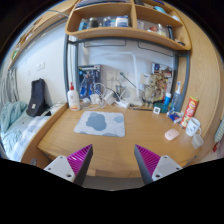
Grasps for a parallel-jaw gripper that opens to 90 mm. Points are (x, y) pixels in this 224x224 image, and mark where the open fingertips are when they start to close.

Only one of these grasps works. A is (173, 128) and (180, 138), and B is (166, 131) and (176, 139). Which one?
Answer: B

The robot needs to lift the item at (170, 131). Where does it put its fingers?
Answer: [[168, 129], [175, 140]]

